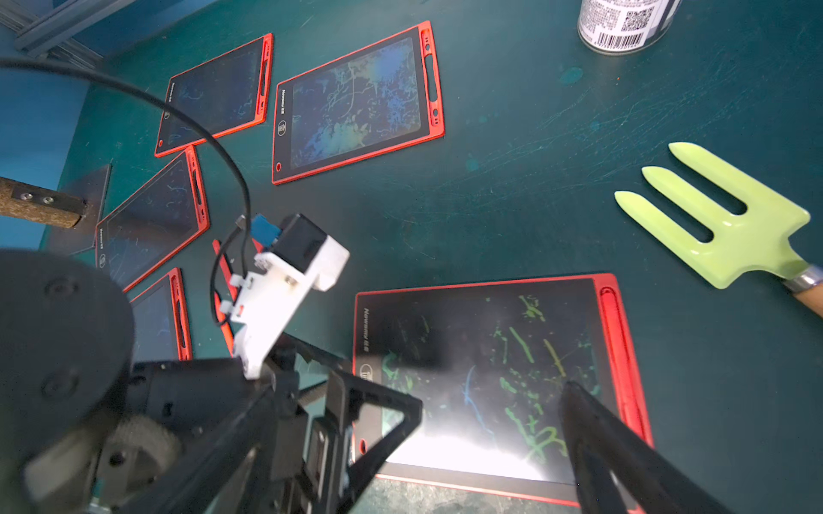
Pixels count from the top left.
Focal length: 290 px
[request] how should u move the fingers to reach the tablet seen at x=361, y=108 (side, height, depth)
[reply] Left 6.4cm, up 6.6cm and forward 31.2cm.
[request] Compute the left/right, up/down and forward/back components of the move to the can, in the hand frame.
[reply] Right 16.8cm, up 12.9cm and forward 22.5cm.
